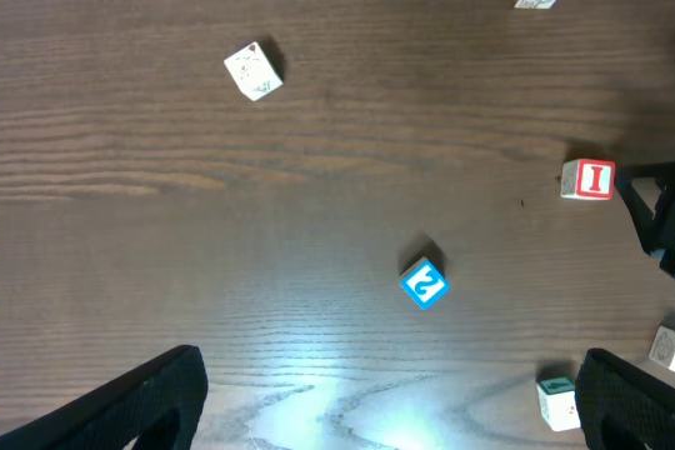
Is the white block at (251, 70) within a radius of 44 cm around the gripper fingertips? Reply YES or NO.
YES
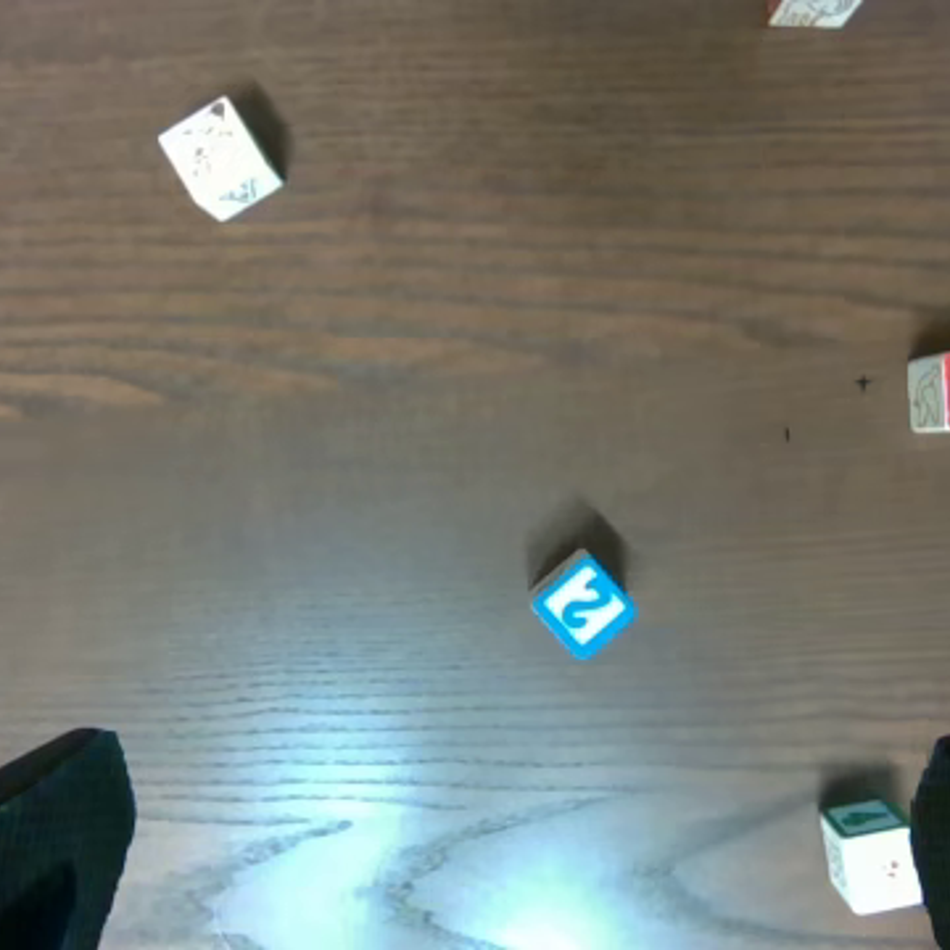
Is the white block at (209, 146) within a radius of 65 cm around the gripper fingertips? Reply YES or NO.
YES
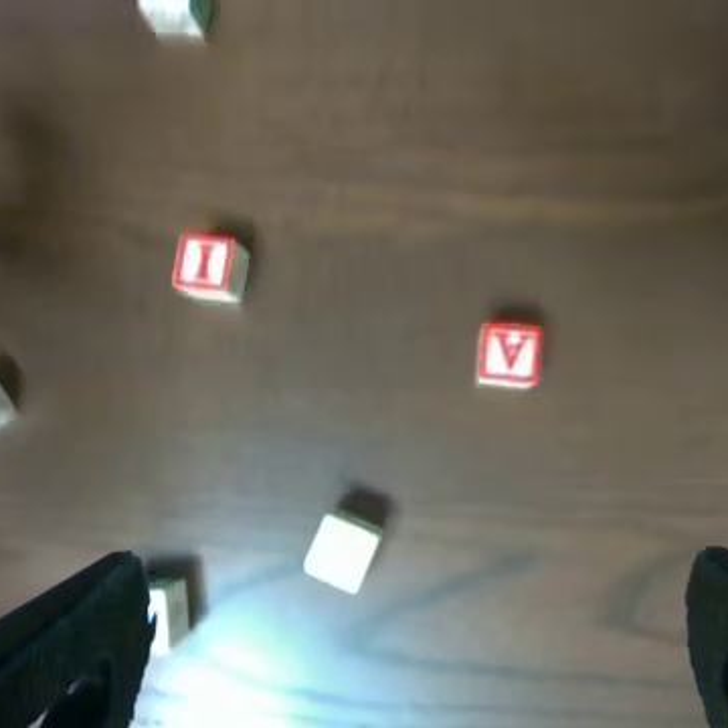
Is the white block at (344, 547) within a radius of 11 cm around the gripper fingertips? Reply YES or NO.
NO
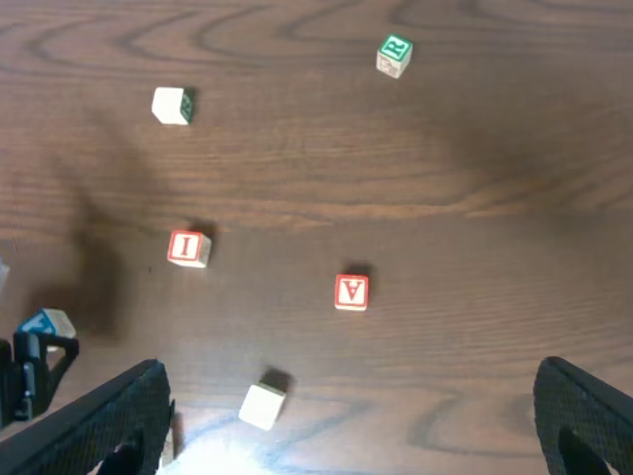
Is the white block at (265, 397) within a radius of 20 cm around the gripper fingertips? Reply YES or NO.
NO
